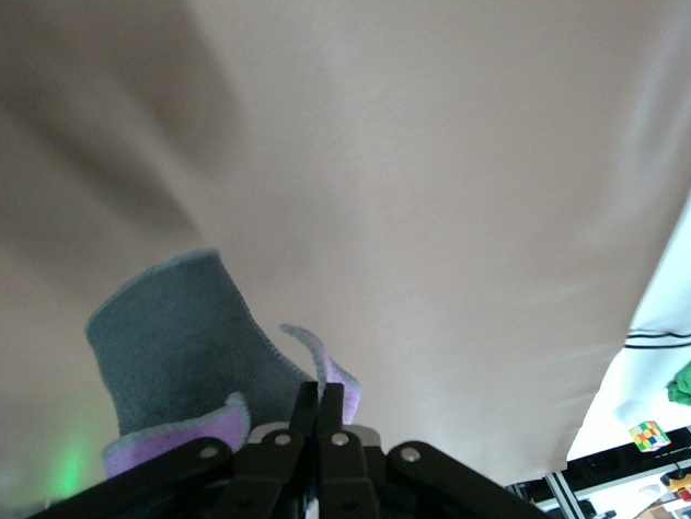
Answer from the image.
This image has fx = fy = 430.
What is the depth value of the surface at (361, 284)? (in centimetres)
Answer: 44.9 centimetres
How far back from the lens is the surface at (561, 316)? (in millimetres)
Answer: 584 millimetres
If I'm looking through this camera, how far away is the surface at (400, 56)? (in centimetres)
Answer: 29.6 centimetres
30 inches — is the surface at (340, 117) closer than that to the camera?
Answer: yes
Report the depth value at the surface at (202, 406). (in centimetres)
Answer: 18.7 centimetres
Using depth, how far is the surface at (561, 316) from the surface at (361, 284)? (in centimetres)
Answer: 31.7 centimetres
